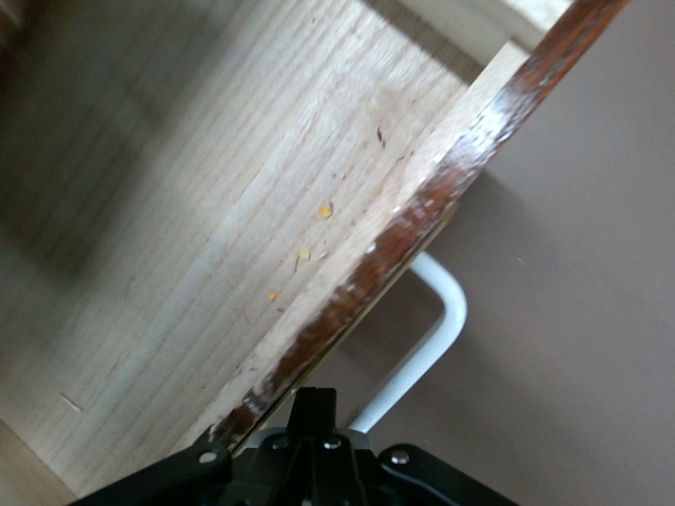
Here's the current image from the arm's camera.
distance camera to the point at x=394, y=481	10.2 cm.
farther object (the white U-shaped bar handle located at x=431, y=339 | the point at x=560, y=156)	The point at x=560, y=156.
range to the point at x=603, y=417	27.7 cm.
